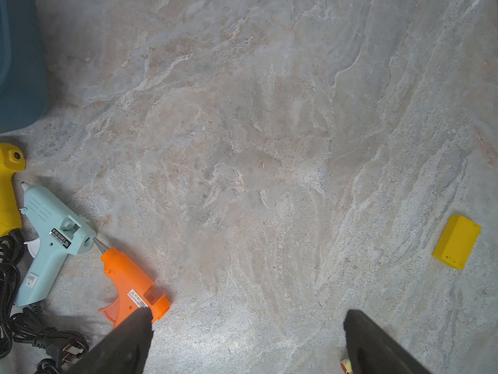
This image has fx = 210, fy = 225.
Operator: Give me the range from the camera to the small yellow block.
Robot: Around 27.2 centimeters.
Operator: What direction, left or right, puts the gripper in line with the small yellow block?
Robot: My answer: right.
